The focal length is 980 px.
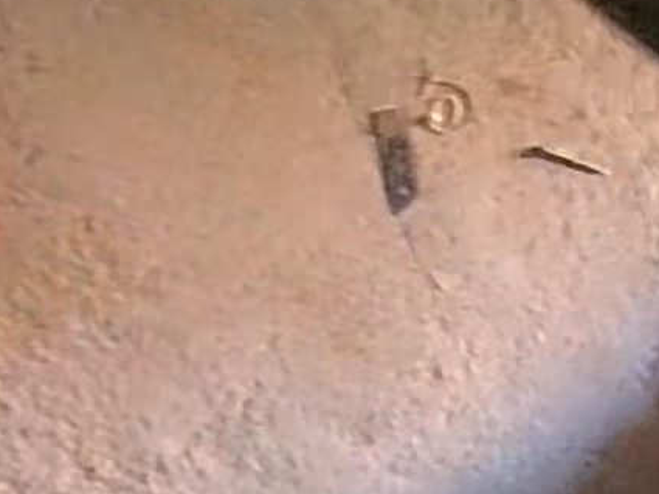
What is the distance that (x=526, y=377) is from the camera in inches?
20.91

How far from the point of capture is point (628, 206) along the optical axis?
53.3 centimetres

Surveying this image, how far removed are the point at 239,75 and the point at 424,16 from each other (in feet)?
0.337

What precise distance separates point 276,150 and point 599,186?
177 millimetres

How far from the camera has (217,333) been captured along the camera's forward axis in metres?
0.517

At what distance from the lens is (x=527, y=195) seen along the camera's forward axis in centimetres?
52.7

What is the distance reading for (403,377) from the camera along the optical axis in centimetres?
52.4

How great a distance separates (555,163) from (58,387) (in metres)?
0.290

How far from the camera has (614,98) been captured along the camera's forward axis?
0.532 meters

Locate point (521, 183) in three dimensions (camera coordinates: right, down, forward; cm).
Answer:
(10.5, -3.5, 52.6)

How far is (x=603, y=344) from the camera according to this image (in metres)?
0.535

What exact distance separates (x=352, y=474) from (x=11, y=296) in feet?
0.659

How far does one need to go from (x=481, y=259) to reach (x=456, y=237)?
0.018m

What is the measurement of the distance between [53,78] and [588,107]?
28.5 centimetres

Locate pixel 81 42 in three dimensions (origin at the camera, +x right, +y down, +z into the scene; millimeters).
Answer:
(-127, -105, 510)

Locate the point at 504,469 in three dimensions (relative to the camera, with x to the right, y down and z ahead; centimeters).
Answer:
(9.7, 12.3, 53.3)

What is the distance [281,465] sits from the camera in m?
0.521

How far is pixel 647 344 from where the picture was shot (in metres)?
0.536
